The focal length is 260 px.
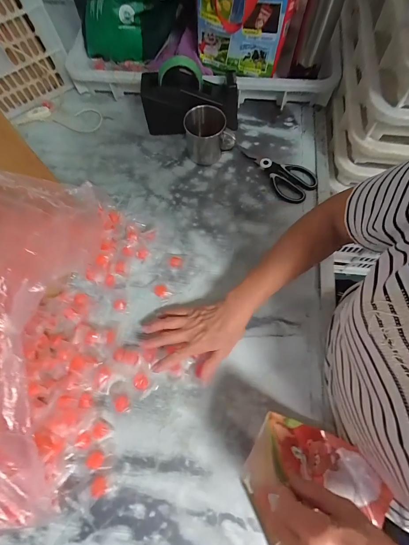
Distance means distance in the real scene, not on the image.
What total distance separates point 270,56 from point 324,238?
1.449 ft

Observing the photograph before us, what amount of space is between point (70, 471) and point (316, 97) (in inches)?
32.85

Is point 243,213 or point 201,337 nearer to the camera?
point 201,337

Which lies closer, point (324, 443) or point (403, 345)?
point (403, 345)

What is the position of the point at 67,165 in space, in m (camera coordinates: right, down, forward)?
(-0.312, -0.243, 0.589)

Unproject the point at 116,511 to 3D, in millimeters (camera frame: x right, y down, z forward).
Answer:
(-121, 330, 358)

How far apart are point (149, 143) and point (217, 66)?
22.8 centimetres

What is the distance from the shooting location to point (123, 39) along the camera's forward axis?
572mm

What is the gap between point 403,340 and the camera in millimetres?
229

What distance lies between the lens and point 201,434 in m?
0.39

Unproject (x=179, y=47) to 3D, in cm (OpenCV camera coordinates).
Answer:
(-5.7, -50.6, 58.2)

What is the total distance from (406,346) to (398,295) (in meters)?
0.05

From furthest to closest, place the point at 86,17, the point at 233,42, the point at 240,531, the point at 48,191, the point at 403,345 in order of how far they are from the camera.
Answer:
the point at 86,17, the point at 233,42, the point at 48,191, the point at 240,531, the point at 403,345

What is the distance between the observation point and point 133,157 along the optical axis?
586 millimetres

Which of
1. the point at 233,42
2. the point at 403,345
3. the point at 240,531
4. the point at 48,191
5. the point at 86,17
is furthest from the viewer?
the point at 86,17

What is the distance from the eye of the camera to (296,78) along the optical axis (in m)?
0.54

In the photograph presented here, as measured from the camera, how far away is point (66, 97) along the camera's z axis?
0.64 m

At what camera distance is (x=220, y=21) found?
47.2 centimetres

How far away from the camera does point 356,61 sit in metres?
0.51

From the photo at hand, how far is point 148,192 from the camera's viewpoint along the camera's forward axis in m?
0.55

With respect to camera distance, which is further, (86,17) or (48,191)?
(86,17)

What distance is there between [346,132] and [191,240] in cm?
37.6

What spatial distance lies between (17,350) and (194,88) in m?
0.54
